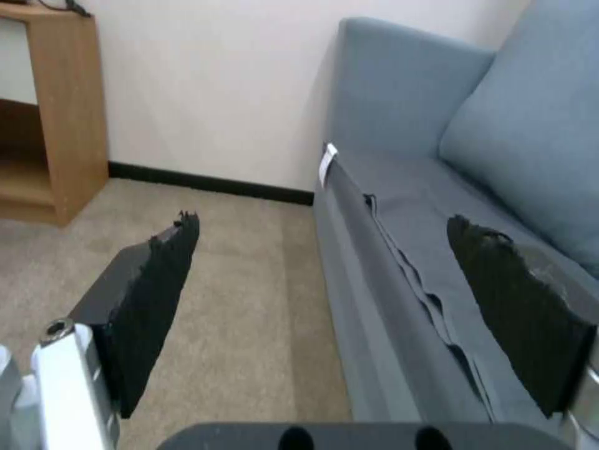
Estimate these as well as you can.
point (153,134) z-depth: 1158 millimeters
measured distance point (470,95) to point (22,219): 1443 millimeters
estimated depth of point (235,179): 1261 millimeters
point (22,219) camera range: 895 millimeters
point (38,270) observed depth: 769 millimeters
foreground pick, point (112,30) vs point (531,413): point (531,413)
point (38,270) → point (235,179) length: 673 millimeters
